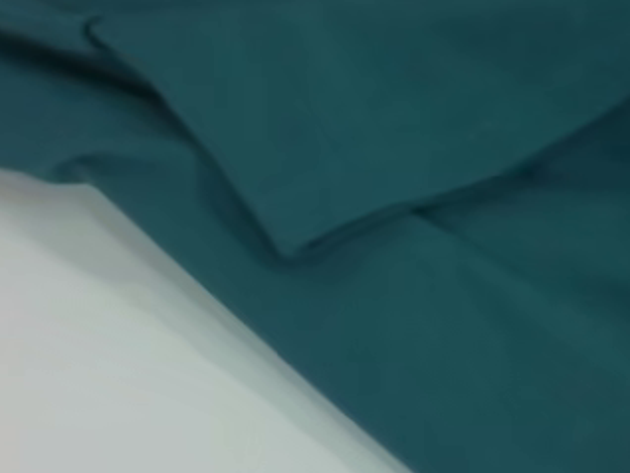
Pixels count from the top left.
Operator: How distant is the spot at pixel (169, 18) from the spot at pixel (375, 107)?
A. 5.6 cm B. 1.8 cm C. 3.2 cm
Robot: A. 5.6 cm
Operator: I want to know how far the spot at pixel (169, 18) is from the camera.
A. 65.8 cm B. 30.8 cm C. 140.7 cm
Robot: B. 30.8 cm
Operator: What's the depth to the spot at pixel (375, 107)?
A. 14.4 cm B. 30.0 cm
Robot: B. 30.0 cm
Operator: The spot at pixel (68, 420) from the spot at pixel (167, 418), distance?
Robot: 2.3 cm
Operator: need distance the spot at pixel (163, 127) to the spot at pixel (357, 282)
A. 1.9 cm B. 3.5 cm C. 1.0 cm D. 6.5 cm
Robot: D. 6.5 cm
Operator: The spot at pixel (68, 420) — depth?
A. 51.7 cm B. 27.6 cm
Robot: B. 27.6 cm
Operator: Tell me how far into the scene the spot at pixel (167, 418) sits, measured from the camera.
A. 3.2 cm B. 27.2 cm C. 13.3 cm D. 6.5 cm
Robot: B. 27.2 cm
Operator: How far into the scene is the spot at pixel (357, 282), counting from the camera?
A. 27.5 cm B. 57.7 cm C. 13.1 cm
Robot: A. 27.5 cm
